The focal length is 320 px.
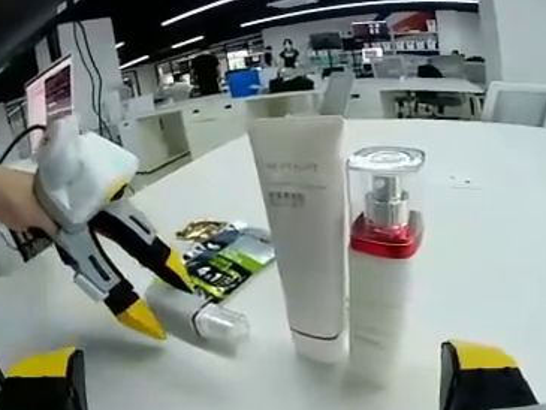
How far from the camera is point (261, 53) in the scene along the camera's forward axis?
5519mm

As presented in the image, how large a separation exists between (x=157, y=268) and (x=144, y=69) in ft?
19.937

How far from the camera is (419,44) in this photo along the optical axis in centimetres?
511.2

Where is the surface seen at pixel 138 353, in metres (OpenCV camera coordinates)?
(-0.131, 0.146, 0.265)

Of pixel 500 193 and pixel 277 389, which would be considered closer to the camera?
pixel 277 389

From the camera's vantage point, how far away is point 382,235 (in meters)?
0.156

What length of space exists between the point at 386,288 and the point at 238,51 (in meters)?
6.168

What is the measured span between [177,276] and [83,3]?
5.010 m

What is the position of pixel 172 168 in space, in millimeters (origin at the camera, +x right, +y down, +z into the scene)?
(-1215, -450, 3695)

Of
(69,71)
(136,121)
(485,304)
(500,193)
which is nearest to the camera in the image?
(485,304)

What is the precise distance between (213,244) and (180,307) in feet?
0.519

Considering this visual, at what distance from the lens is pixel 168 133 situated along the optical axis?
388.7 cm

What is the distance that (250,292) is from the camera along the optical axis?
1.095ft

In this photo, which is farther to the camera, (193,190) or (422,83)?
(422,83)

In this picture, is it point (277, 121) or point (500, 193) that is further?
point (500, 193)

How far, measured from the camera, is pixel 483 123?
87.4 centimetres

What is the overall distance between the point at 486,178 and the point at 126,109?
3.927 metres

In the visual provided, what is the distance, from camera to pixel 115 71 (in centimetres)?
431.3

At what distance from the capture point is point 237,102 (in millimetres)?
2744

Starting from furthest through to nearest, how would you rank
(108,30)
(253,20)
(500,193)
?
(253,20) > (108,30) > (500,193)

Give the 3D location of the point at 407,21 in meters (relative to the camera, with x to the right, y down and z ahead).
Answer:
(2.647, -3.578, 5.011)

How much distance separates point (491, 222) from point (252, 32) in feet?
19.929

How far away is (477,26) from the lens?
14.695ft
